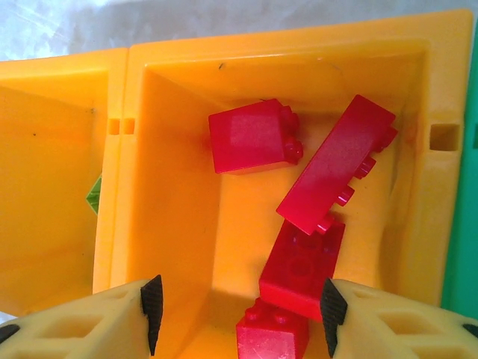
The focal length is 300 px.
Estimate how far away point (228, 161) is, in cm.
15.5
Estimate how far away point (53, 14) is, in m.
0.261
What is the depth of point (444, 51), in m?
0.080
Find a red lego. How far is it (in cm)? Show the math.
Position in the image: (362, 131)
Opposite edges: (297, 227), (381, 107)
Apparent size = √((381 - 297)² + (227 - 107)²) = 146 px
True size ≈ 6.4 cm
Distance = focal length · true size / apparent size = 300 · 6.4 / 146 = 13.2 cm
